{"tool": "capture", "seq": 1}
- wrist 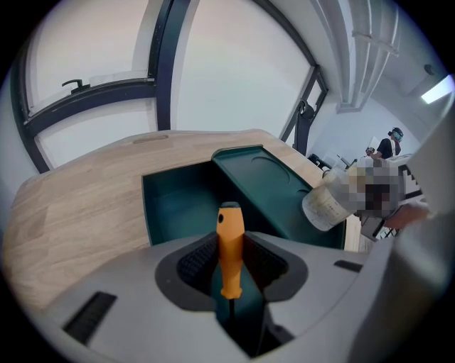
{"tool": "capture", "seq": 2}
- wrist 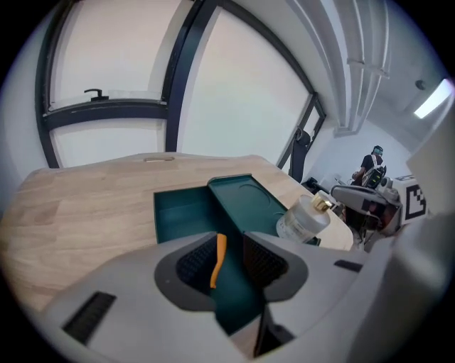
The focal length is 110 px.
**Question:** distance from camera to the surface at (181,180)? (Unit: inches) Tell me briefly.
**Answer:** 12.1 in.

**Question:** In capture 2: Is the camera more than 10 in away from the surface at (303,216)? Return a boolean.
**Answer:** false

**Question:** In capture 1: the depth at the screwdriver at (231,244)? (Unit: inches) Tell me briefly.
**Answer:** Around 3.9 in.

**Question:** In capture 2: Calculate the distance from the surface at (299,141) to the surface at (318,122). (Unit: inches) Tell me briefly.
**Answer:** They're about 67.6 in apart.

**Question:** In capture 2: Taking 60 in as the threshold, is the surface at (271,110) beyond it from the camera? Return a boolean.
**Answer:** false

